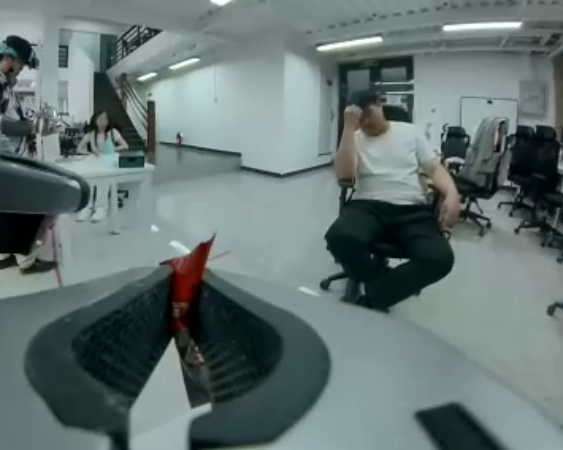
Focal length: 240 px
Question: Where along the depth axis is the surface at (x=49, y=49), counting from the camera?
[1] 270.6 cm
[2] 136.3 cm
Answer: 2

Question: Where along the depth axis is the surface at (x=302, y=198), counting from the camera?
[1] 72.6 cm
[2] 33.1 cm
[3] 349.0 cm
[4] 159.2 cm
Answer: 3

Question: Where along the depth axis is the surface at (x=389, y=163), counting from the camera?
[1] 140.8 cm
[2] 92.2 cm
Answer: 1

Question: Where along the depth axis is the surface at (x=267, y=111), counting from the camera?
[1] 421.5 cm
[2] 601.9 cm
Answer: 1

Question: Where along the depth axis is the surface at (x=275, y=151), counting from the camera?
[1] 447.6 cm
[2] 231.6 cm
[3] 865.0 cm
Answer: 1

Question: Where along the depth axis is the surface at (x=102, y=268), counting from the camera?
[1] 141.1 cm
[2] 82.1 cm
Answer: 1

